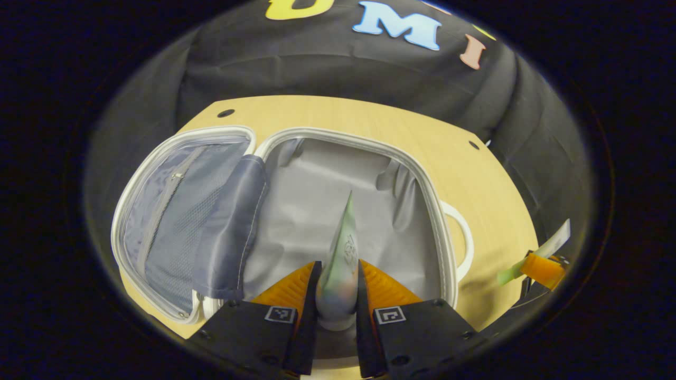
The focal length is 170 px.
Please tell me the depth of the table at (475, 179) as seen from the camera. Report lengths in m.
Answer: 0.400 metres
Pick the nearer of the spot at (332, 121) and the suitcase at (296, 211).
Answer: the suitcase at (296, 211)
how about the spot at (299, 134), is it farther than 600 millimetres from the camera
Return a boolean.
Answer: false
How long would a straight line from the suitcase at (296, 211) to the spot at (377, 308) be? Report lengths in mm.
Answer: 197 millimetres
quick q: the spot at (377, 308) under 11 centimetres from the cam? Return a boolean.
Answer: true
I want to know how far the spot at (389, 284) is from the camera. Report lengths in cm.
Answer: 9.7 centimetres
